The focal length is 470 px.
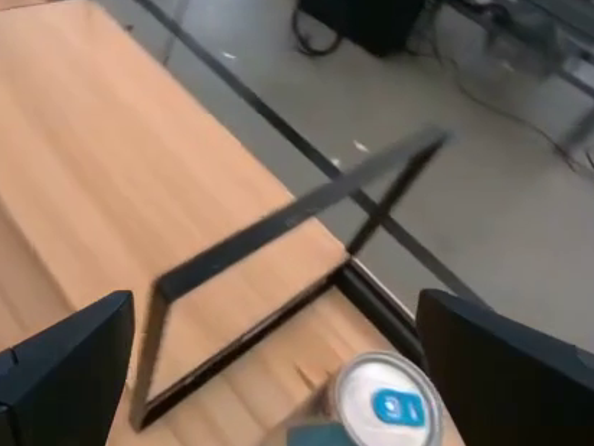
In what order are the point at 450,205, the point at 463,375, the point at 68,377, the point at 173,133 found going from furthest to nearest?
the point at 450,205
the point at 173,133
the point at 463,375
the point at 68,377

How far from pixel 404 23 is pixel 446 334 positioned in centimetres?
255.5

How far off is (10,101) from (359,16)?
2.34 m

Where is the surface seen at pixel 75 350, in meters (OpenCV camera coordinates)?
(-0.036, 0.021, 0.072)

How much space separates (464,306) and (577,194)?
102.47 inches

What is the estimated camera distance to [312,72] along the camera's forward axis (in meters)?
2.24

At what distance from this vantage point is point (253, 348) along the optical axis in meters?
0.36

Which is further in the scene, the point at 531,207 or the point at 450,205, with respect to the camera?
the point at 531,207

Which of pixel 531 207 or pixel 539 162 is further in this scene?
pixel 539 162

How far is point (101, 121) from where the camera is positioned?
15.33 inches

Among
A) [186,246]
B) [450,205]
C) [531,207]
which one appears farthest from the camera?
[531,207]

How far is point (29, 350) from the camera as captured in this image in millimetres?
70

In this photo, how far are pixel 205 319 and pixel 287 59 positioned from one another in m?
2.10

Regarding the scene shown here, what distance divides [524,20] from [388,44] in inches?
27.46

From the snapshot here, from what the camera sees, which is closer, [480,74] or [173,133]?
[173,133]

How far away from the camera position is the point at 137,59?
457mm

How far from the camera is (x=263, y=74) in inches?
82.55

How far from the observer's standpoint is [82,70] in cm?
42.1

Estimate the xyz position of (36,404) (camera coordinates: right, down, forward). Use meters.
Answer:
(-0.036, 0.025, 0.061)

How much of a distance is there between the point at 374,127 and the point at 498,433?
6.918ft

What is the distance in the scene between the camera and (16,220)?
1.000ft

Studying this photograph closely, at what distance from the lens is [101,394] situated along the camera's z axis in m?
0.08

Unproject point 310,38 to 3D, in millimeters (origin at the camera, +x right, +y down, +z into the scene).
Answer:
(63, -948, 2438)
